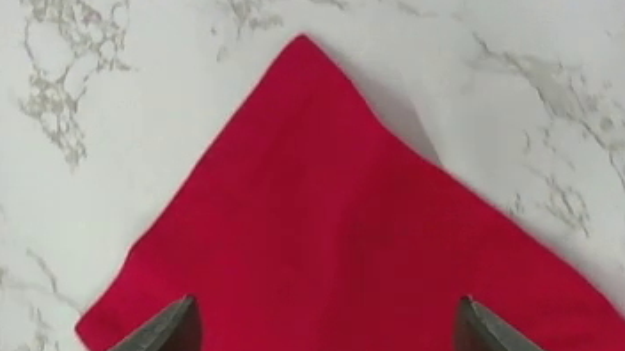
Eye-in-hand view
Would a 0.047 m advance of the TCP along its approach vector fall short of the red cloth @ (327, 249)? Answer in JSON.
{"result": true}
